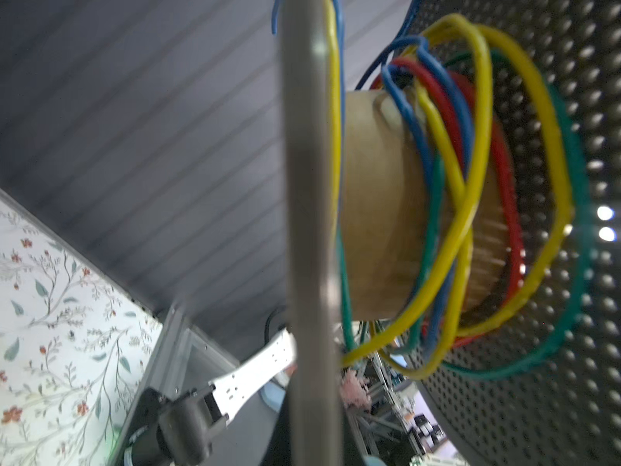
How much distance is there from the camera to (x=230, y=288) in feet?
2.243

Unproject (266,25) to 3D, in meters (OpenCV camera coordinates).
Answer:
(-0.081, -0.362, 0.487)

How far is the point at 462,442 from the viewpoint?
0.214 ft

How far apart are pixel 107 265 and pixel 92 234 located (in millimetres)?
72

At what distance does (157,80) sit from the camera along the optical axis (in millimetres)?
484

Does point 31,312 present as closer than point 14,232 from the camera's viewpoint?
Yes

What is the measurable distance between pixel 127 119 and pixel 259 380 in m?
0.516

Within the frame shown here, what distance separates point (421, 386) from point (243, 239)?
1.928ft

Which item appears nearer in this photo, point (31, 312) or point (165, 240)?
point (31, 312)

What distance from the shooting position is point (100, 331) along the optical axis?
0.463m

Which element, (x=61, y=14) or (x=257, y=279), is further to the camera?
(x=257, y=279)

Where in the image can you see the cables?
[461, 193]

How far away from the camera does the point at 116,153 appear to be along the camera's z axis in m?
0.515

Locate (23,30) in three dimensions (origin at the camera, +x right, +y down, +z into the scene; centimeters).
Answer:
(-46.8, -30.8, 42.4)

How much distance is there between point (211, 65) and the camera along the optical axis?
493mm

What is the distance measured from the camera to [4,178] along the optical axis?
49.3 centimetres

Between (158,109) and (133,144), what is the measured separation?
0.083m

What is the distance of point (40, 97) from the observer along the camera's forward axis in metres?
0.460
